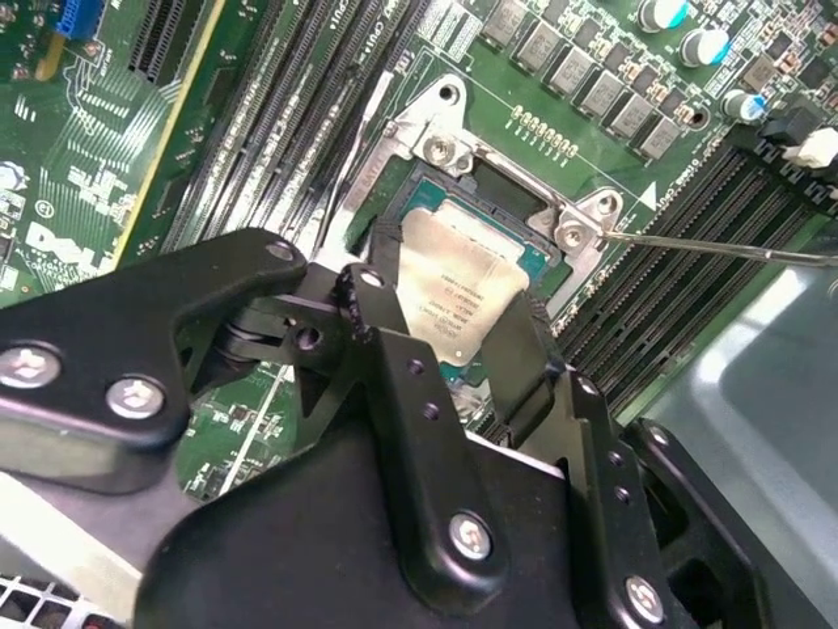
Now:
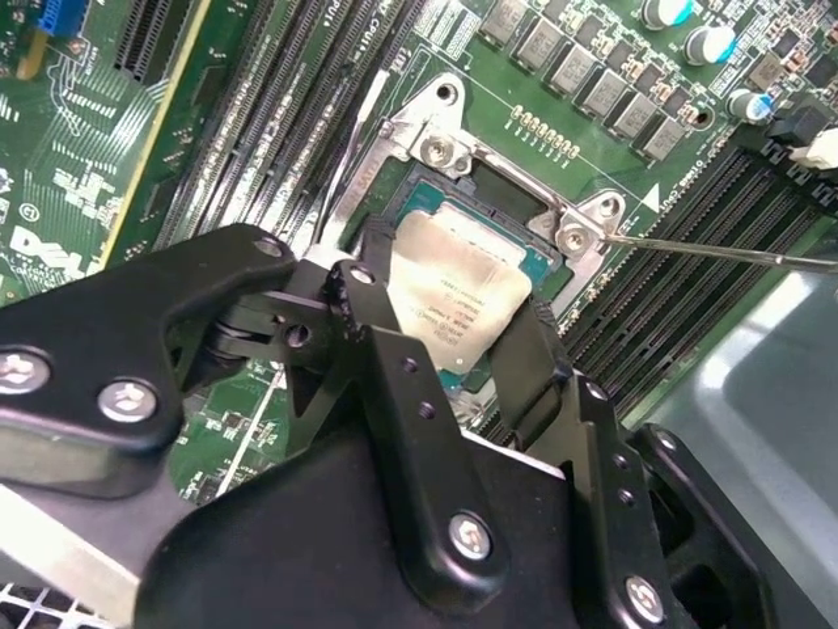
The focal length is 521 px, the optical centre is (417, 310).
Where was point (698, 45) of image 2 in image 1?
[693, 47]
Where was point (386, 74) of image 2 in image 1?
[390, 75]
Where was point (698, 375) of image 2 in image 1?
[695, 370]
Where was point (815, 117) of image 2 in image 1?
[806, 117]
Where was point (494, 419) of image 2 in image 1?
[492, 414]
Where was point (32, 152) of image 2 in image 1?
[47, 151]
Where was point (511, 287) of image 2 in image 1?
[509, 283]
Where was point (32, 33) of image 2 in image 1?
[50, 36]
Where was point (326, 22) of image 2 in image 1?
[333, 25]
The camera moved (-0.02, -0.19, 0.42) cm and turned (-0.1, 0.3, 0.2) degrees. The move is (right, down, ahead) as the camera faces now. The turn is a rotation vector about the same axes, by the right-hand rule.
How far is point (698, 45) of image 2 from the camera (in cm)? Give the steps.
Match in image 1: (693, 47)
Lens distortion: small
Without the rotation = (693, 47) rotated by (0.1, -0.3, -0.2) degrees = (689, 46)
Shift in x = 689 - 698 = -9 px, too small to triangulate
Depth by eye ≈ 12.6 cm
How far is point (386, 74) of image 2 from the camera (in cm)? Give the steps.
Match in image 1: (390, 75)
Lens distortion: small
Without the rotation = (390, 75) rotated by (0.1, -0.3, -0.2) degrees = (386, 74)
Shift in x = 386 - 386 = 0 px, too small to triangulate
Depth by eye ≈ 13.2 cm
